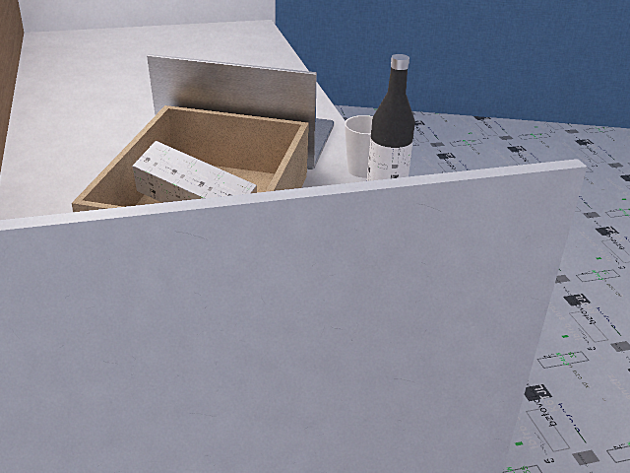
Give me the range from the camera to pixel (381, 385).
0.99 m.
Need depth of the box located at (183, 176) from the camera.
1.27 m.
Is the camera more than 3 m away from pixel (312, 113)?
No.
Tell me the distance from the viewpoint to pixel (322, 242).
0.83 m.
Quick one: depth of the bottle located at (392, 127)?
1.27 m.
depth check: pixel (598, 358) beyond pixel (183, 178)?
Yes.
